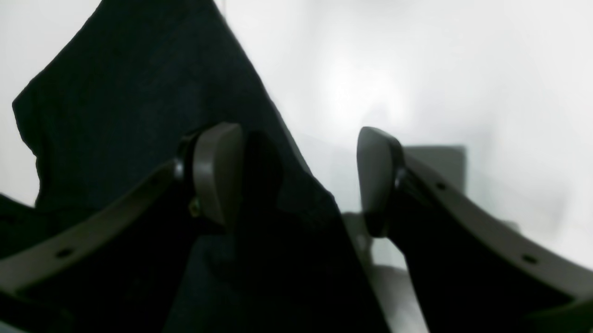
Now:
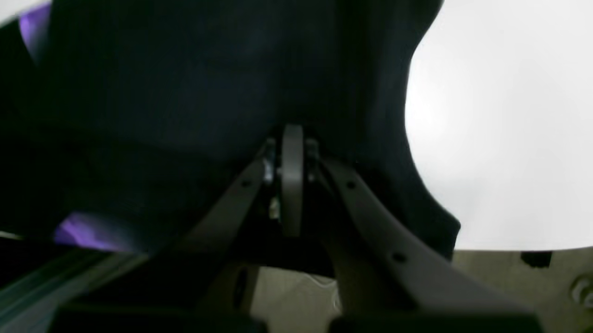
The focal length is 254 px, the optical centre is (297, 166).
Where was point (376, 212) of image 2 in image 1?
on the gripper
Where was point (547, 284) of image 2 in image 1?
out of view
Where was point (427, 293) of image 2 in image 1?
on the gripper
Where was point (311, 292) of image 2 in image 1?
out of view
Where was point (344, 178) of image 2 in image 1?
on the gripper
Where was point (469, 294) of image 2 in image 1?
on the gripper
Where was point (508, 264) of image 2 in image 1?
out of view
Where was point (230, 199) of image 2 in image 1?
on the gripper
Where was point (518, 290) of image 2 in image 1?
out of view
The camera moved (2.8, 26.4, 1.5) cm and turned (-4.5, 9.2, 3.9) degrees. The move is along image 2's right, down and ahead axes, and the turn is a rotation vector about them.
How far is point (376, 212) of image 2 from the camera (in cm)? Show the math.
Same point in image 1: it moves with the camera, so can't triangulate
Estimated depth ≈ 7.2 cm
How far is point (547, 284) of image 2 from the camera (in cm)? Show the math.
Same point in image 1: out of view, so can't triangulate
Estimated depth ≈ 86.9 cm
